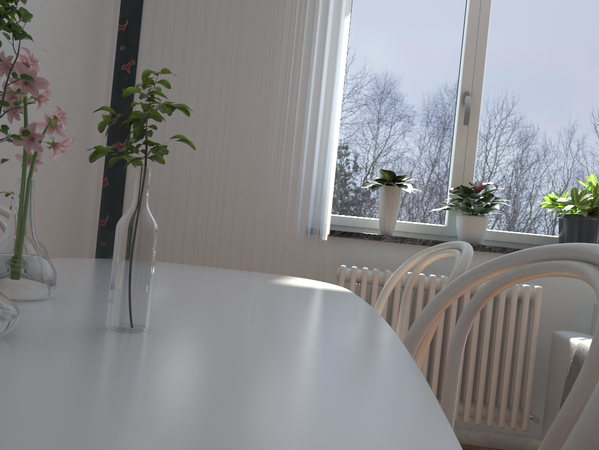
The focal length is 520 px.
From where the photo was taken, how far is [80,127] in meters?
2.44

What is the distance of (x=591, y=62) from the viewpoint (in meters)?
2.65

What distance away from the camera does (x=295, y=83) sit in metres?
2.47

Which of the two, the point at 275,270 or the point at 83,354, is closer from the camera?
the point at 83,354

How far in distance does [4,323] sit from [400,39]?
2.66 metres

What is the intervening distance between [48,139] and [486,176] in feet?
6.90

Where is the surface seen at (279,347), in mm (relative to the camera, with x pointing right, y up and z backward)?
(-22, -126, -578)

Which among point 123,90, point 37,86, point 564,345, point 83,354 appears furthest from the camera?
point 123,90

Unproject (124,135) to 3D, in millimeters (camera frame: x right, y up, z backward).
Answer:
(-898, 506, -2657)

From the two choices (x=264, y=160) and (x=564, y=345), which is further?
(x=264, y=160)

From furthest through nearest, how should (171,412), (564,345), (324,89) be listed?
(324,89), (564,345), (171,412)

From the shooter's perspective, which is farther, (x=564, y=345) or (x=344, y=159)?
(x=344, y=159)

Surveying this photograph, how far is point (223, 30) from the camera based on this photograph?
2.53 metres

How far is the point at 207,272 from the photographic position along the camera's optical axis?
140 cm

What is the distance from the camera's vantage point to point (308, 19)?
2.46 m

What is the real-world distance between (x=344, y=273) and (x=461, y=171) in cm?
89

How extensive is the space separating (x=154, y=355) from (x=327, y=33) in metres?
2.28

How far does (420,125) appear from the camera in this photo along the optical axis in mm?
2735

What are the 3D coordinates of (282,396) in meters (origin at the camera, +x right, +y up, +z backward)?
(-0.01, -0.13, -0.41)

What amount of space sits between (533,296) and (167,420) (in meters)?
2.20

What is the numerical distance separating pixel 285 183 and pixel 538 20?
1.57 metres

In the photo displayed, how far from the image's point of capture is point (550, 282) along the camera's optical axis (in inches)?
95.0

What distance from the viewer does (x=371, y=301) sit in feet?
7.49
